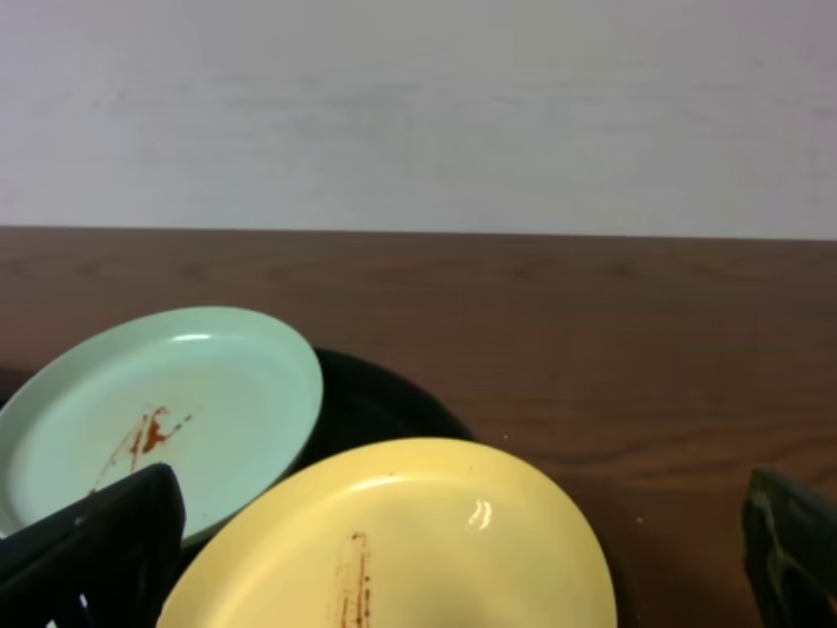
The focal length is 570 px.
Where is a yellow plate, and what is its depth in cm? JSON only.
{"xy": [422, 541], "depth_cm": 26.8}
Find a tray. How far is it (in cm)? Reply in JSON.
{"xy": [381, 393], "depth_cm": 37.4}
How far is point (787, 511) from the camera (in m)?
0.082
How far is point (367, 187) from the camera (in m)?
0.592
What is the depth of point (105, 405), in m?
0.355
